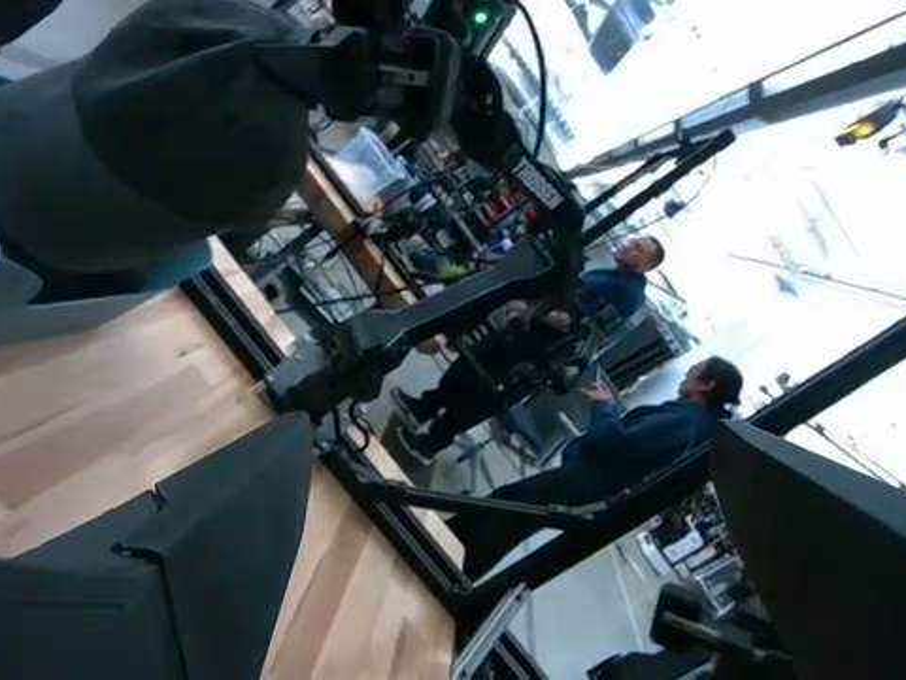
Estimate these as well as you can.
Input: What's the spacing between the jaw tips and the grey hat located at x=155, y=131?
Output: About 16.5 inches
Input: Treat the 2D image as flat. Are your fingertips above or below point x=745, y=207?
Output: Below
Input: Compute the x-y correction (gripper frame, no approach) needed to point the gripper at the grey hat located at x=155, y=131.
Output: Left 9.2 inches, up 2.0 inches
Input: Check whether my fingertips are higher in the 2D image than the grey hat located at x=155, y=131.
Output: No
